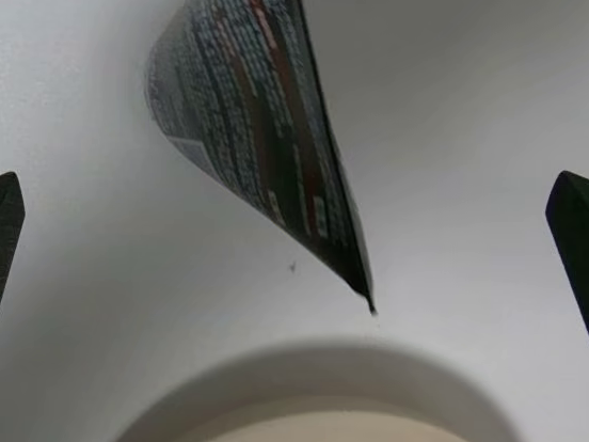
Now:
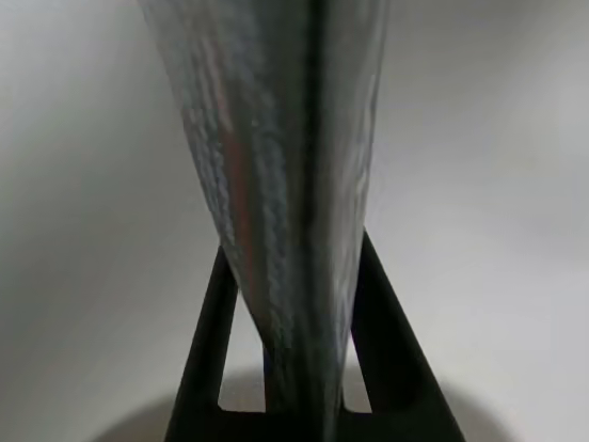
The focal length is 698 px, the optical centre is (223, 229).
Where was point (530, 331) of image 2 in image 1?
[513, 318]
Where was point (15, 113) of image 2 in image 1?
[96, 126]
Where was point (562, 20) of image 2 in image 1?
[505, 56]
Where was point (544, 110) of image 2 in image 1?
[500, 126]
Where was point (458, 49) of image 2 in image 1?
[427, 78]
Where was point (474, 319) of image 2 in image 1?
[464, 306]
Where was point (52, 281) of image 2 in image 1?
[119, 264]
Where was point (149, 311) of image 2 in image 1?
[195, 292]
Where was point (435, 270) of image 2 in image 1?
[427, 260]
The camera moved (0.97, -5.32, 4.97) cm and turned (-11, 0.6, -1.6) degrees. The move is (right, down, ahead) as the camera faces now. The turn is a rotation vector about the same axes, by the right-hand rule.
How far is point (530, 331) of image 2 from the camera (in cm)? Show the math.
Same point in image 1: (513, 318)
Lens distortion: small
Corrected for the turn = (513, 318) rotated by (11, -0.6, 1.6) degrees = (502, 191)
Disparity in y = 191 − 331 = -140 px
Pixels from centre = 191 − 229 = -38 px
Depth = (focal length × move down − pixels from centre × move ahead) ÷ disparity = (698 × (-5.32) − (-38) × 4.97) ÷ (-140) = (-3713.36 − (-188.86)) ÷ (-140) = -3524.5 ÷ (-140) = 25.2 cm
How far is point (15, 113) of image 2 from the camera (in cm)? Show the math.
Same point in image 1: (96, 126)
Lens distortion: small
Corrected for the turn = (96, 126) rotated by (11, -0.6, 1.6) degrees = (87, -21)
Disparity in y = -21 − 113 = -134 px
Pixels from centre = -21 − 229 = -250 px
Depth = (focal length × move down − pixels from centre × move ahead) ÷ disparity = (698 × (-5.32) − (-250) × 4.97) ÷ (-134) = (-3713.36 − (-1242.5)) ÷ (-134) = -2470.86 ÷ (-134) = 18.4 cm
